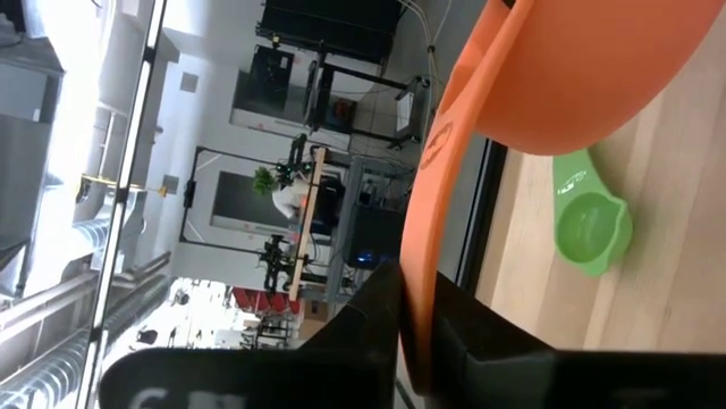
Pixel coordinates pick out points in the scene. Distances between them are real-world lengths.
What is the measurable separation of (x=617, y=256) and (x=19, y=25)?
10.748ft

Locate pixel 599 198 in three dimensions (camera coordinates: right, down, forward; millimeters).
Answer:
(155, -7, 242)

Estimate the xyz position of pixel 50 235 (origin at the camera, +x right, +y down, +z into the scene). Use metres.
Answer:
(-2.292, 0.196, 2.640)

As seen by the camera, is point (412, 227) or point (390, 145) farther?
point (390, 145)

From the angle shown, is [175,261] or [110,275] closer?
[110,275]

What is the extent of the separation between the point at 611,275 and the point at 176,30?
454.4 cm

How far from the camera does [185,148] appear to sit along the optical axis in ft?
12.79

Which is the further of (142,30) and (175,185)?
(175,185)

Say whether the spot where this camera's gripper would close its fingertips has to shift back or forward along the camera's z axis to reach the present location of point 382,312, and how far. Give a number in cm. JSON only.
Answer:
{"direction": "back", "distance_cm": 3.8}

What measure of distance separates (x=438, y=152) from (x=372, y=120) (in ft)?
13.11

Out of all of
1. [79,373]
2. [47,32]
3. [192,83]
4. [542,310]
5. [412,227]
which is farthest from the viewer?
[192,83]

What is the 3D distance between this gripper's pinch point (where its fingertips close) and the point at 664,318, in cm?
19.0

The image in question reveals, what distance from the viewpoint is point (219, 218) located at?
13.225 feet

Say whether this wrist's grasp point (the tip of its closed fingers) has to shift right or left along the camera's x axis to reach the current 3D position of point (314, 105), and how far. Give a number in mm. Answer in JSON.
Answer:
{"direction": "left", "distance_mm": 452}

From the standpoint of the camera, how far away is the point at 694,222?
0.654ft

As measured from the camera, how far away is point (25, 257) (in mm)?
2436

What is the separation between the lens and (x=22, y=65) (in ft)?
7.80

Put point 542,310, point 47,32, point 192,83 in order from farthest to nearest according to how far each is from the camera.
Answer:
point 192,83, point 47,32, point 542,310

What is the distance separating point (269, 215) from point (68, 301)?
193.1 centimetres

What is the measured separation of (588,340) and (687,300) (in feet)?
0.23

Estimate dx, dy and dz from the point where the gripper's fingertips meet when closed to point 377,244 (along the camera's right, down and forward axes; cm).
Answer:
(7.9, 26.8, 282.8)

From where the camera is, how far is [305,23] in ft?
12.87

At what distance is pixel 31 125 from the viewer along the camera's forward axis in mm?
2397

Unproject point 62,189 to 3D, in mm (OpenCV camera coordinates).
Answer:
(-2254, -146, 2703)

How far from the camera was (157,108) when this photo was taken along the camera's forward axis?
149.12 inches

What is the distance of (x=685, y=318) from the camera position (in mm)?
195

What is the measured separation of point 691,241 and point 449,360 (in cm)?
21.1
